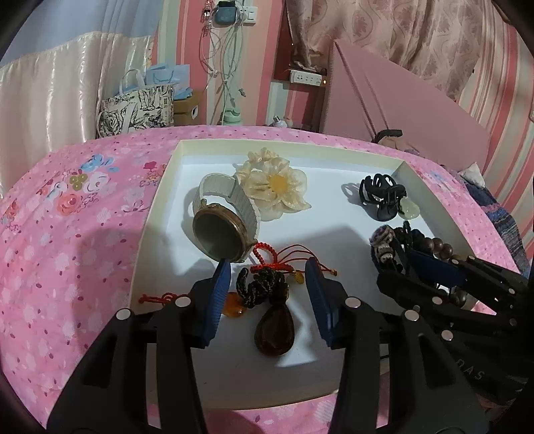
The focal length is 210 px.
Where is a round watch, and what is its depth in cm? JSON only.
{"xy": [225, 234], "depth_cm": 13.2}
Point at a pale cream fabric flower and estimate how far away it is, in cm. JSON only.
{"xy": [277, 187], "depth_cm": 18.6}
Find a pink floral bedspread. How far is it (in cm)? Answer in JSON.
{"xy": [112, 190], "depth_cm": 18.1}
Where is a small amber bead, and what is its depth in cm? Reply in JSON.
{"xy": [234, 308], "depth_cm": 12.0}
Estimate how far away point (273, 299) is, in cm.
12.4
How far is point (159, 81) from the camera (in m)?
0.633
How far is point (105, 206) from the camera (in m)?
0.165
